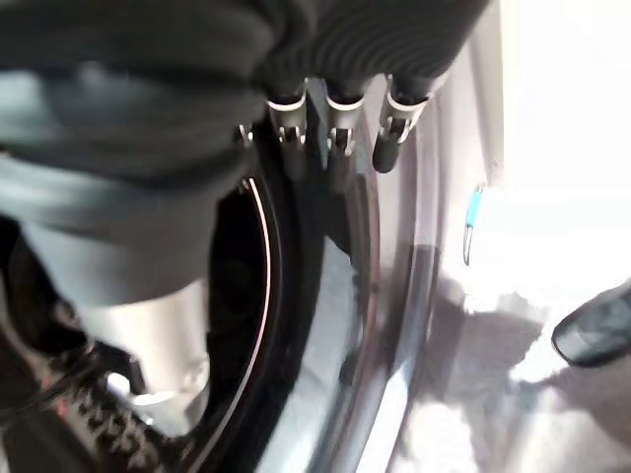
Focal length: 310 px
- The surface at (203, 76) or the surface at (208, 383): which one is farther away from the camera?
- the surface at (208, 383)
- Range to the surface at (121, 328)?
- 3.0 in
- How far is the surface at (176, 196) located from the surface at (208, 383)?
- 2.8 in
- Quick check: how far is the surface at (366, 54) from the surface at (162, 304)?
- 2.9 in
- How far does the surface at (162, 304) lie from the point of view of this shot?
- 3.0 in
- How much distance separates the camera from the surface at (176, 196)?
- 2.4 in
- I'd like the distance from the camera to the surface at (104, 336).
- 3.1 in
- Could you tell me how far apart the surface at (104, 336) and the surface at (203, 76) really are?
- 2.6 in
